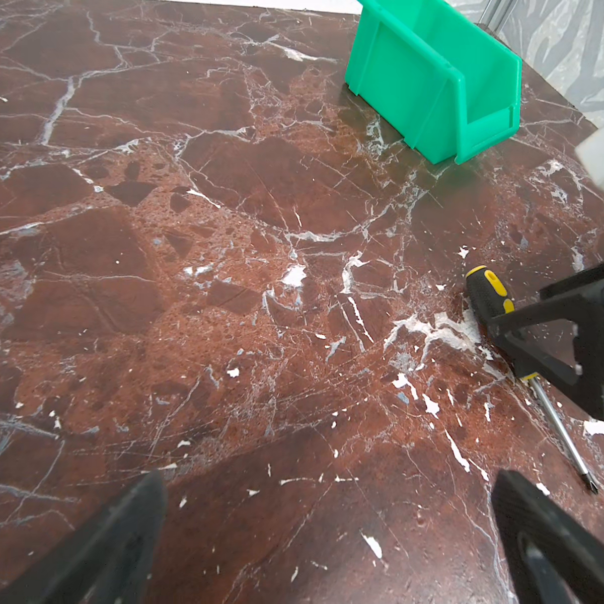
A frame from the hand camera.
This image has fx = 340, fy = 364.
[INFO] green bin pixel: [433, 78]
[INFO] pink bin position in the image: Pink bin not visible
